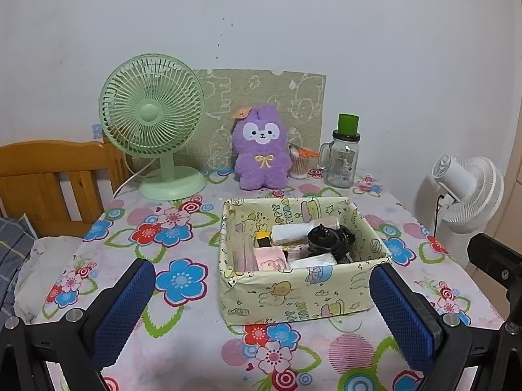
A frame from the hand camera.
What is the direct line distance between the green lid at column 348, row 125 and the small cup at column 300, row 164?
(1) 0.168 m (2) 0.021 m (3) 0.042 m (4) 0.084 m
1
Tell me how far it is between the purple plush bunny at column 260, row 153 and the green desk fan at column 152, row 122.
(1) 0.265 m (2) 0.138 m
1
Work out how far the green desk fan at column 152, row 122 is from the camera's viewpoint.
(1) 0.215 m (2) 0.449 m
2
Determine the physical width of the purple plush bunny at column 260, row 153.
(1) 0.262 m (2) 0.138 m (3) 0.073 m (4) 0.038 m
2
